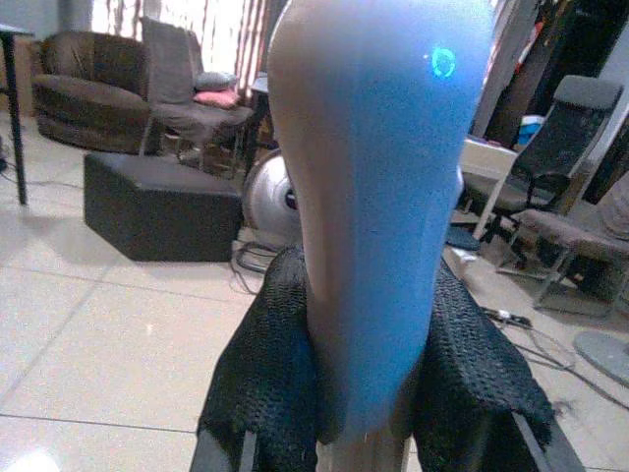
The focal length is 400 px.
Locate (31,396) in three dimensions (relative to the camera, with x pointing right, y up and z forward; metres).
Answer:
(-0.602, -0.336, 0.840)

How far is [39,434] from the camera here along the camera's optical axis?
30.60 inches

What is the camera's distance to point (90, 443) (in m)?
0.783

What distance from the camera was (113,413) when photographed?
848 millimetres

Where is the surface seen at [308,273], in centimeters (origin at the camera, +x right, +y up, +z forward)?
(-0.2, -0.6, 6.1)

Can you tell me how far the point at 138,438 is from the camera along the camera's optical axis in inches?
32.10

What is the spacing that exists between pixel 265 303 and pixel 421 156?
1.43 inches

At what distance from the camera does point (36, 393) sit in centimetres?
84.9

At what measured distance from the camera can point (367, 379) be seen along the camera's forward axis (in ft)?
0.203

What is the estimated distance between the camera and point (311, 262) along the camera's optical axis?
59 mm

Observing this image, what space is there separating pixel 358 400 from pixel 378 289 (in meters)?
0.021

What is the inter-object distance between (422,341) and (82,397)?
101.5cm

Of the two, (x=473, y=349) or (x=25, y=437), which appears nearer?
(x=473, y=349)

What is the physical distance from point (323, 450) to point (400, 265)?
0.134 ft

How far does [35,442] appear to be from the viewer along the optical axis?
2.509ft

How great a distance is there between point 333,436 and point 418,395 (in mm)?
17

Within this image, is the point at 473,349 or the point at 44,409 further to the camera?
the point at 44,409

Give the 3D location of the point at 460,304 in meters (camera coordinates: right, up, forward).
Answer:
(0.025, -0.012, 0.071)

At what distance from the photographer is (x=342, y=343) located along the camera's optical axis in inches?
2.37
